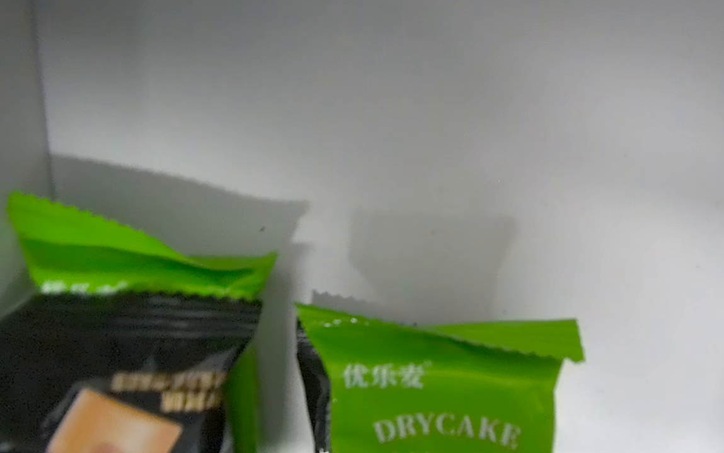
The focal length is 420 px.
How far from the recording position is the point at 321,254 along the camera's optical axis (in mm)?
97

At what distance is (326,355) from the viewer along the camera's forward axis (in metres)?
0.071

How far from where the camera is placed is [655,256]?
9.0 centimetres

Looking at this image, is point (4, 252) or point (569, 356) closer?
point (569, 356)

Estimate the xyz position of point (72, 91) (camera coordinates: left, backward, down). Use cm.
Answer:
(5.7, -9.9, -2.5)

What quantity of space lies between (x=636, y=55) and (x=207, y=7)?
88mm

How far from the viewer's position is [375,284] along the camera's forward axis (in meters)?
0.097

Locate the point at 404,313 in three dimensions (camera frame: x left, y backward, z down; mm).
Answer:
(-11, -98, 19)

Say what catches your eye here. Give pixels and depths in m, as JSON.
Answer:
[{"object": "green packet", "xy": [447, 414], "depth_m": 0.063}, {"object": "black packet", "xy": [106, 452], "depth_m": 0.083}]

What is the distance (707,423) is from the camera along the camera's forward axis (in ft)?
0.310

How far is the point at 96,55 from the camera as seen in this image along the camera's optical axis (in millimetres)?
96

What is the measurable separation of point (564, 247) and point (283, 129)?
0.067 m

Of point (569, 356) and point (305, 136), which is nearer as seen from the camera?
point (569, 356)

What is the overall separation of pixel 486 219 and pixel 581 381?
4.6 cm

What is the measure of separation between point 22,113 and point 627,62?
0.124m

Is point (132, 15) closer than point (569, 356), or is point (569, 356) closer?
point (569, 356)

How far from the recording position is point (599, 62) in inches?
3.39

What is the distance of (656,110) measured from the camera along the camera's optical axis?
0.086 m
